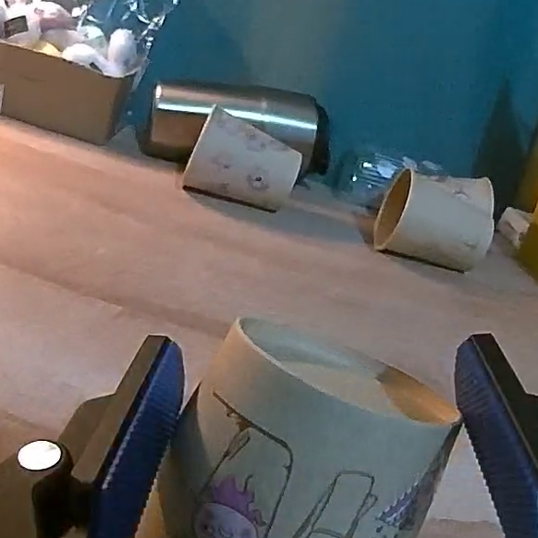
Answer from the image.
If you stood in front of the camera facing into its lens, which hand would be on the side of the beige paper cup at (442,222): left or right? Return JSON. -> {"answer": "left"}
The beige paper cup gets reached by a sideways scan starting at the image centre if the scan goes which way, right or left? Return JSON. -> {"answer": "right"}
